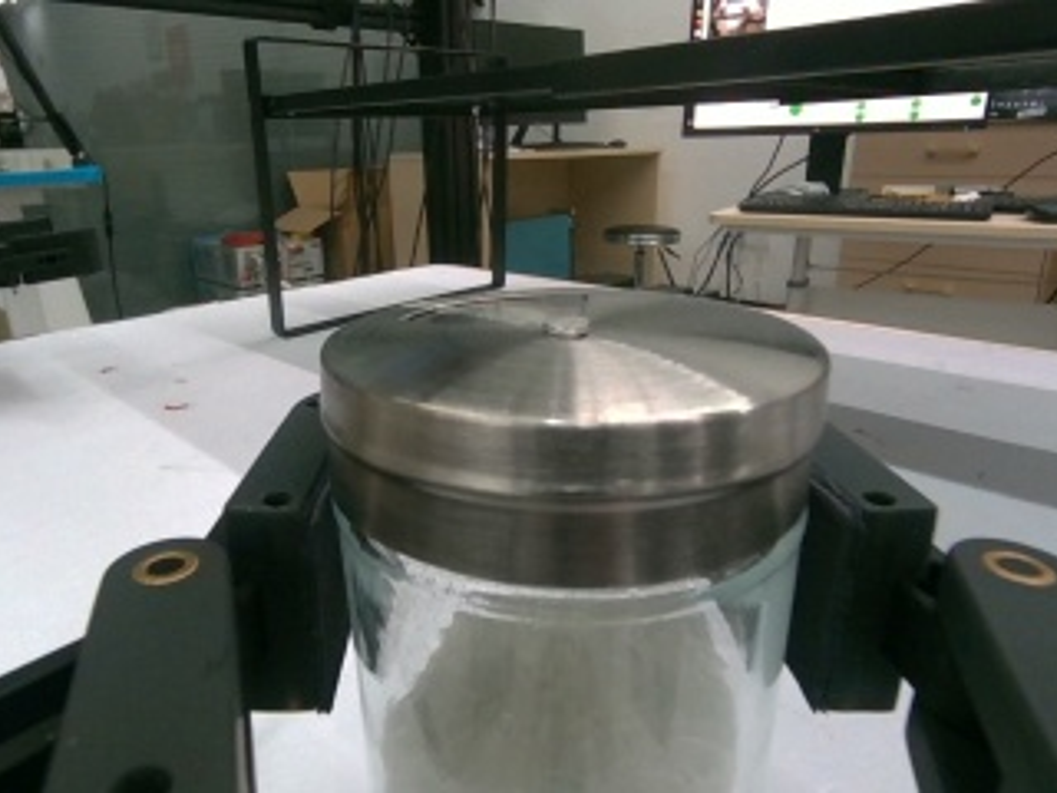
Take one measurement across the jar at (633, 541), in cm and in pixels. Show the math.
Physical size ≈ 4.8 cm
Edges: (341, 541), (797, 541)
Apparent size = 797 − 341 = 456 px
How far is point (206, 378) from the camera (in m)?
0.405
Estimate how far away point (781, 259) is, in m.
3.006
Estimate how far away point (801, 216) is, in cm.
138.3
